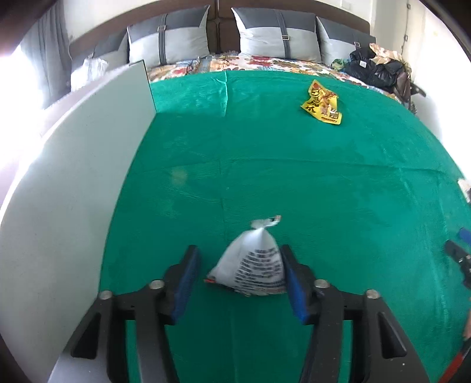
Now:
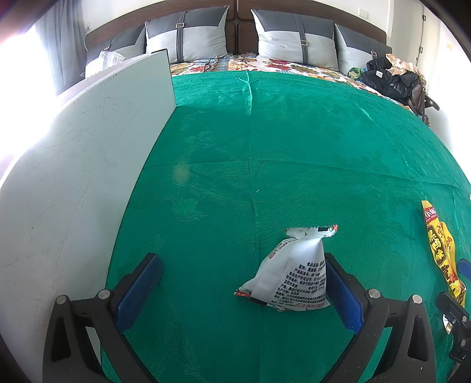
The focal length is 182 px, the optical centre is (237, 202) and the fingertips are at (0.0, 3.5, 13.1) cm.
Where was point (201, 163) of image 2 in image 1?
[177, 167]
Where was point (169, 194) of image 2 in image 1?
[150, 196]
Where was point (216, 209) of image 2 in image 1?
[190, 207]
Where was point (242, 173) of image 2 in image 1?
[213, 173]
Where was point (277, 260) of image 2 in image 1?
[233, 249]
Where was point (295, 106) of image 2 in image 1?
[268, 104]
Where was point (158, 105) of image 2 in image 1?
[137, 115]
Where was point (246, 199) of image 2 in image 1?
[217, 196]
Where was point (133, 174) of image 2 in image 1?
[118, 181]
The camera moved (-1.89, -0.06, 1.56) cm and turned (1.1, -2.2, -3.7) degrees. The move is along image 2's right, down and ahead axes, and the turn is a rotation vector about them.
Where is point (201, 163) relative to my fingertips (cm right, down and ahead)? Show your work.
Match in image 1: (177, 167)
Lens distortion: too large to triangulate
Depth by eye ≈ 16.6 cm
Right of the camera = (x − centre x) × depth / focal length = (201 − 237) × 16.6 / 182 = -3.3 cm
Down from the camera = (y − centre y) × depth / focal length = (163 − 202) × 16.6 / 182 = -3.6 cm
From the fingertips = (right, down, depth) − fingertips = (-3.3, -3.6, 16.6) − (0.0, 3.5, 13.1) = (-3.3, -7.1, 3.5) cm
Between the fingers? no
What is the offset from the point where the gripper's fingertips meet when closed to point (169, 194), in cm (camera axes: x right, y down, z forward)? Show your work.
Match in image 1: (150, 196)
Lens distortion: too large to triangulate
Depth by eye ≈ 14.5 cm
Right of the camera ≈ -5.7 cm
Down from the camera ≈ -0.7 cm
From the fingertips = (right, down, depth) − fingertips = (-5.7, -0.7, 14.5) − (0.0, 3.5, 13.1) = (-5.7, -4.2, 1.4) cm
Between the fingers? no
